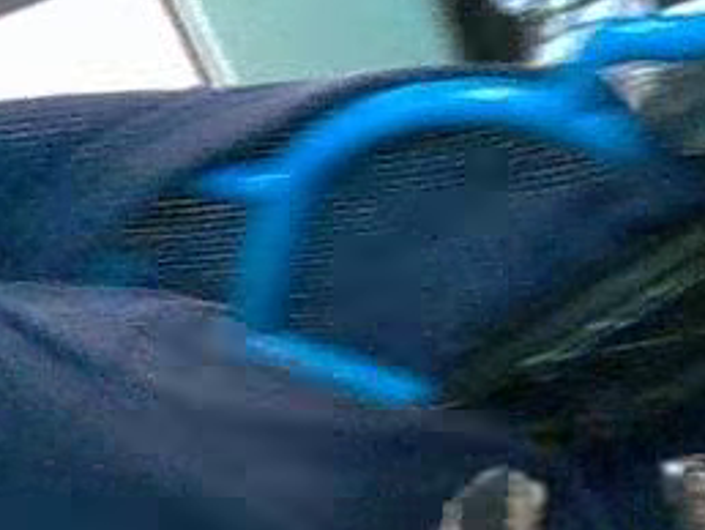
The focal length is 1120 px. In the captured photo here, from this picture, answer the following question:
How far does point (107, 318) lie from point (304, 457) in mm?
35

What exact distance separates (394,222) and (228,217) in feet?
0.084

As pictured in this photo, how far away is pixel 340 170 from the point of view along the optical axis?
0.153m

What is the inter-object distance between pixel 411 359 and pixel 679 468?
0.056m

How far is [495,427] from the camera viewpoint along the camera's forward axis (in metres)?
0.146

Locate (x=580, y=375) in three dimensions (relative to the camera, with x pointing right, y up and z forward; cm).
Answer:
(3.0, -1.4, 14.2)

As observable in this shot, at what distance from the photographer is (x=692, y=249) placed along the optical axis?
13.1 centimetres

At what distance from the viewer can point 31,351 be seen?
0.502 ft

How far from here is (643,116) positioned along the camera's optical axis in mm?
145

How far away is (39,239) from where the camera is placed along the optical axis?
0.172 metres

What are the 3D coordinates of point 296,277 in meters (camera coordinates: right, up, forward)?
(-0.007, -0.002, 0.156)

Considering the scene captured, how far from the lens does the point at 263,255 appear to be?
15.6 centimetres

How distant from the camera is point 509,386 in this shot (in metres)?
0.144

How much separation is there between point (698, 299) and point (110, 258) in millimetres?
84

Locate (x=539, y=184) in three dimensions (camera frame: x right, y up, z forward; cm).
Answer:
(2.4, 1.0, 14.2)

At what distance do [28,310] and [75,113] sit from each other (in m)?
0.041

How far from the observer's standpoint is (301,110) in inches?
6.27
